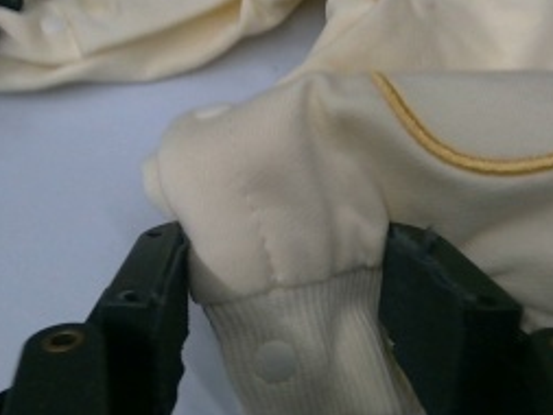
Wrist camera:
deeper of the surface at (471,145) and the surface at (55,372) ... The surface at (471,145)
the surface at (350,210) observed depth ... 0.092 meters
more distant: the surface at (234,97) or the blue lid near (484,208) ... No blue lid in this image
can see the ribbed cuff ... True
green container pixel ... Not in frame
